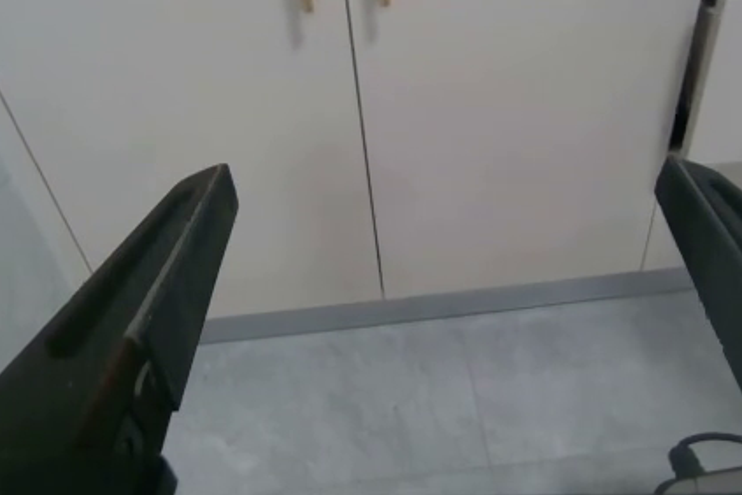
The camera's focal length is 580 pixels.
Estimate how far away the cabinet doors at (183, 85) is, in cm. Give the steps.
Real span ~ 39.5 cm
Endpoints: (7, 108), (351, 65)
Span in pixels = sqrt((351 - 7)**2 + (108 - 65)**2) = 347 px
Depth = focal length * real span / span in pixels = 580 * 39.5 / 347 = 66.0 cm
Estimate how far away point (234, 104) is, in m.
0.68
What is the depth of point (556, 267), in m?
0.91
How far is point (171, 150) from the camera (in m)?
0.71
